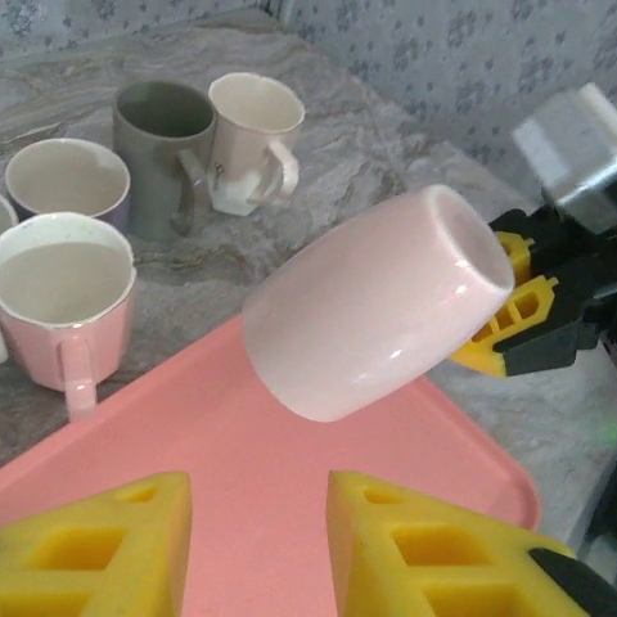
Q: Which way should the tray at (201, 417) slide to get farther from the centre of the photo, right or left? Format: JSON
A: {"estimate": "left"}
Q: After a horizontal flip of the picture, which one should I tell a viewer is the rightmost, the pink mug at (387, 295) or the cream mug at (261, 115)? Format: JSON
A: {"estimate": "the cream mug"}
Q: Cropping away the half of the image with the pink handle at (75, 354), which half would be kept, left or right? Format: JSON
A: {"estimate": "right"}
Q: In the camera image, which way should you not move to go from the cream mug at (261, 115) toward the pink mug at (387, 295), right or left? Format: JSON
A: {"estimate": "left"}
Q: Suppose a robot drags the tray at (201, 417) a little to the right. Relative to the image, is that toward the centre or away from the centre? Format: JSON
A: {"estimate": "toward the centre"}
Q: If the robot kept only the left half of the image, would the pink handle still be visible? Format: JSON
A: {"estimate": "yes"}
